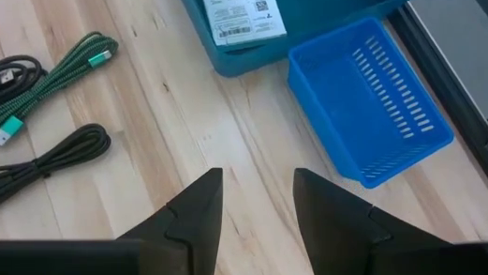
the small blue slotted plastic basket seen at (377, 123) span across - 11.8 cm
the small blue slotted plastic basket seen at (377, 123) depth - 35.0 cm
